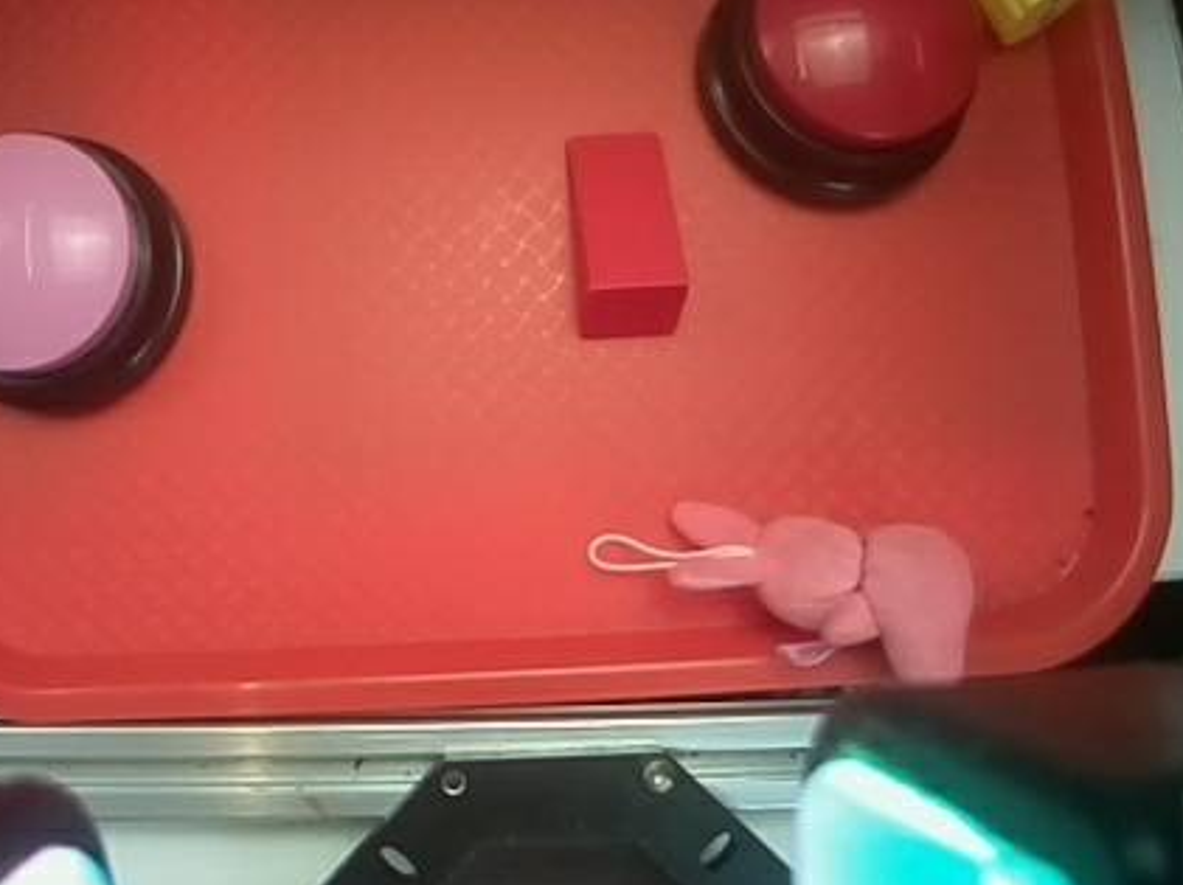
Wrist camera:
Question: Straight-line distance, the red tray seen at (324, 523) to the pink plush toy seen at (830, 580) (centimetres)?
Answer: ~15.2 cm

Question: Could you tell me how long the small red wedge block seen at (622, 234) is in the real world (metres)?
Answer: ~0.063 m

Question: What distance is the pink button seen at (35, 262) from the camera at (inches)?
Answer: ~10.2 in

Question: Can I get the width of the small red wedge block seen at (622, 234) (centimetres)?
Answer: ~3.2 cm

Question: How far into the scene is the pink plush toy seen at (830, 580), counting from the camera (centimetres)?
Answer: ~26.3 cm

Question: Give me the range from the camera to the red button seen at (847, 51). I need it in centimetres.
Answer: ~26.8 cm

